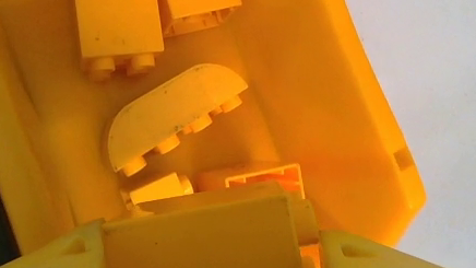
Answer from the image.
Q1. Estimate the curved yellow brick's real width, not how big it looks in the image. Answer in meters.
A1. About 0.02 metres

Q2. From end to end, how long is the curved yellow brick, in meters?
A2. About 0.06 metres

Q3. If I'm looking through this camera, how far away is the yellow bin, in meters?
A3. About 0.15 metres

